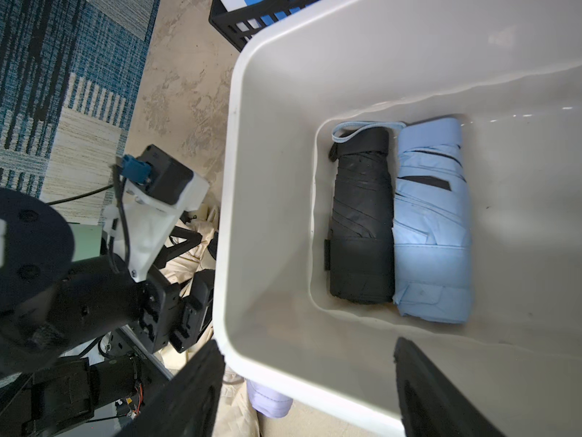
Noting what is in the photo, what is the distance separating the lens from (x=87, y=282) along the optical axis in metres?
0.19

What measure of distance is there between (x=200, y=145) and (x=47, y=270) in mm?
358

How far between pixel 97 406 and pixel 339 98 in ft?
1.75

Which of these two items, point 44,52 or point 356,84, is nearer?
point 356,84

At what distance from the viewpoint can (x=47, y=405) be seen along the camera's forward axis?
1.129ft

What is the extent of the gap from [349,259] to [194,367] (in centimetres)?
17.1

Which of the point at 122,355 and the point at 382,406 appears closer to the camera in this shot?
the point at 382,406

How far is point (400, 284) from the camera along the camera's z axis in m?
0.20

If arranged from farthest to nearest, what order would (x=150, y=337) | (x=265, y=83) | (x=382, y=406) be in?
(x=150, y=337) → (x=265, y=83) → (x=382, y=406)

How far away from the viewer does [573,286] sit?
17.1 centimetres

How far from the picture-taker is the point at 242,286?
17.7 cm

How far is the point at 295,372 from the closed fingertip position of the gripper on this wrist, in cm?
5.6

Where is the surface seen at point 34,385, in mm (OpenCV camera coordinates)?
(-334, 204, 346)

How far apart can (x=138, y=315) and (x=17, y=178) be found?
539 mm

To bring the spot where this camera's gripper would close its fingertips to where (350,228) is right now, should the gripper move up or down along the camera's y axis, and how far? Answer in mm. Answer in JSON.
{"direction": "up", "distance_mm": 41}

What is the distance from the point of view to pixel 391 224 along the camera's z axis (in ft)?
0.73

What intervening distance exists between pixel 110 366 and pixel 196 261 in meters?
0.25

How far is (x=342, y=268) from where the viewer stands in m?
0.23

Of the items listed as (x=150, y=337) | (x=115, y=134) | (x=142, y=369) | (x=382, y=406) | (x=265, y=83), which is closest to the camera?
(x=382, y=406)

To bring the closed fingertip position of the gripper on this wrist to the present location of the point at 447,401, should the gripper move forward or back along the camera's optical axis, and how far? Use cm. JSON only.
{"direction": "back", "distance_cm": 3.3}

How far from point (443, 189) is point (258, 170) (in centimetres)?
15.0

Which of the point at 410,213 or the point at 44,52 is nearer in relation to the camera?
the point at 410,213

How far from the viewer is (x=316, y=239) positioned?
0.814ft

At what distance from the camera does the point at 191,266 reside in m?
0.36

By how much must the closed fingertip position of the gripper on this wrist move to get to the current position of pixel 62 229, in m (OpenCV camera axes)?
(-0.122, -0.045, 0.036)

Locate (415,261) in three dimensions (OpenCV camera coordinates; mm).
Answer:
(102, 32, 193)

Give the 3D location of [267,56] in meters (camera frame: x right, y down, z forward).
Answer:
(-0.016, -0.111, 0.181)
